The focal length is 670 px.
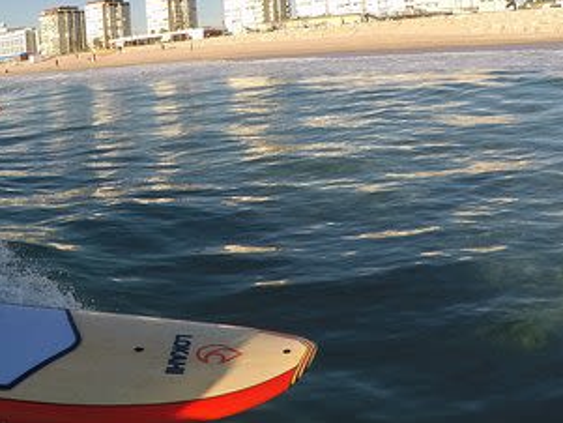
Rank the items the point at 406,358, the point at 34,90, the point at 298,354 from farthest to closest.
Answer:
the point at 34,90
the point at 406,358
the point at 298,354

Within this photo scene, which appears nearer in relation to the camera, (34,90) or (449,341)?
(449,341)

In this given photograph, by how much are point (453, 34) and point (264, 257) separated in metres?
50.4

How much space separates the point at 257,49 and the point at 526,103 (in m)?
52.6

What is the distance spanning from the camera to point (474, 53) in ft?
131

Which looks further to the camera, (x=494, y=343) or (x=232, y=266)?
(x=232, y=266)

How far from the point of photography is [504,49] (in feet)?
135

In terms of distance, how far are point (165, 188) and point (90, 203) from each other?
4.14 feet

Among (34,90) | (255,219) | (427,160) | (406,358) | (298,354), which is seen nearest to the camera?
(298,354)

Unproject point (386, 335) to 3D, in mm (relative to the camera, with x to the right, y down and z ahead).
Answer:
(725, 900, 5442)

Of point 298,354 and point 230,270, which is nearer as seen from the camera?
point 298,354

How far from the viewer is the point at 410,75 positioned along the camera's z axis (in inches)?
1096

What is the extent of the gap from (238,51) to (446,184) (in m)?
61.2

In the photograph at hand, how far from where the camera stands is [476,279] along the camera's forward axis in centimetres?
647

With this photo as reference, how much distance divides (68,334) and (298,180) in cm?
635

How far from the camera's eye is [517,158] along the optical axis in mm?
11400

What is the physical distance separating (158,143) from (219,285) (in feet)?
31.1

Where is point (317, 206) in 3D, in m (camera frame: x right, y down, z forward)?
(0.41, -0.08, 9.10)

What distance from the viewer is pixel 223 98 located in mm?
25471

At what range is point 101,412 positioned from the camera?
3921mm

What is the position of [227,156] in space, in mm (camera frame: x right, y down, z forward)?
(-1076, -1077, 13102)

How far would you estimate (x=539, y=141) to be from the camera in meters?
12.6

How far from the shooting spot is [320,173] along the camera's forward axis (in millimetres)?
10989
